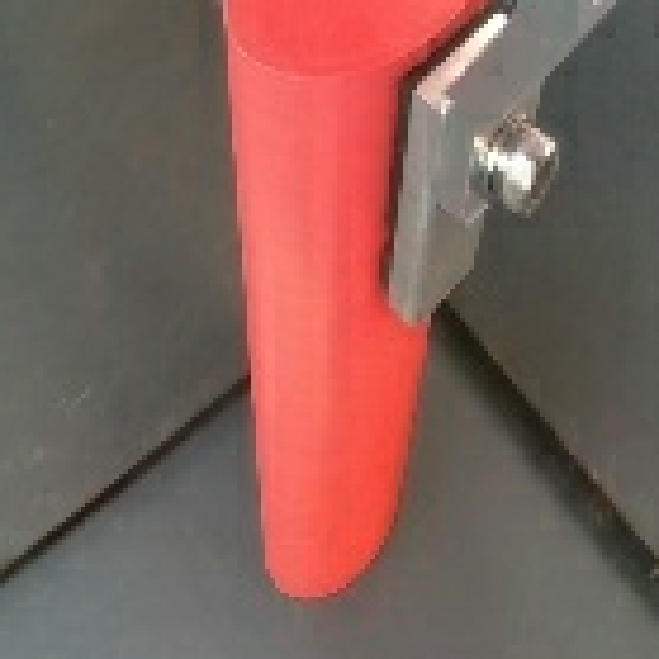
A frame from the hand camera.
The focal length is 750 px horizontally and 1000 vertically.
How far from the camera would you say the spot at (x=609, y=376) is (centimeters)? 23.4 cm
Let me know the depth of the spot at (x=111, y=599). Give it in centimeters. 22.7 cm
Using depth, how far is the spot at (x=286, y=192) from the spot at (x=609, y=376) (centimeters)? 13.5 cm
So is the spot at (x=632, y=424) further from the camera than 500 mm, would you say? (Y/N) N
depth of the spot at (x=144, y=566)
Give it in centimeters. 23.2 cm
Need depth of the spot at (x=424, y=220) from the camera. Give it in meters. 0.136 m
